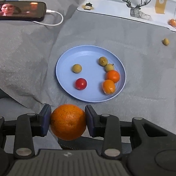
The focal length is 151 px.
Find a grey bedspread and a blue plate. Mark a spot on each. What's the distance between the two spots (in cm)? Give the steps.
Grey bedspread: at (133, 65), depth ≈ 45.2 cm
Blue plate: at (67, 65), depth ≈ 43.3 cm
Offset across the image ≈ 21.3 cm
Depth offset = 45.2 - 43.3 = 1.9 cm
Distance = sqrt(offset across the image^2 + depth offset^2) = sqrt(21.3^2 + 1.9^2) = 21.4 cm
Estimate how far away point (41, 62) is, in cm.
33.4
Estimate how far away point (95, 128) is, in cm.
9.5
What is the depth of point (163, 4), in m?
0.613
